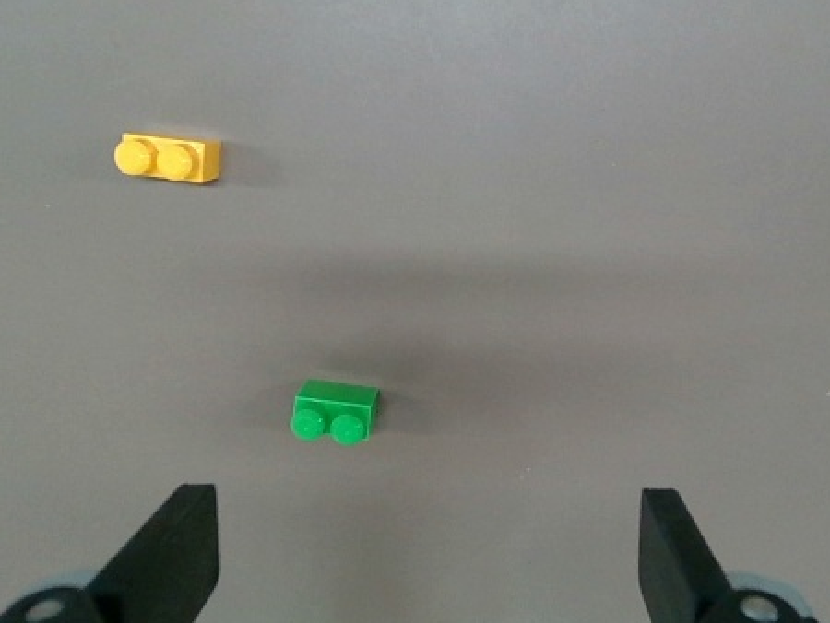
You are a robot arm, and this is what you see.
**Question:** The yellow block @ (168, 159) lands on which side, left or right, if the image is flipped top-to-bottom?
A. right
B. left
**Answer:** B

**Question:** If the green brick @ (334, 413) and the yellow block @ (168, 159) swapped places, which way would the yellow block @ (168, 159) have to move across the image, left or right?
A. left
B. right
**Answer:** B

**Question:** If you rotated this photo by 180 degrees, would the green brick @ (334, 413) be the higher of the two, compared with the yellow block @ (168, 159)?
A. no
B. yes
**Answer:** B

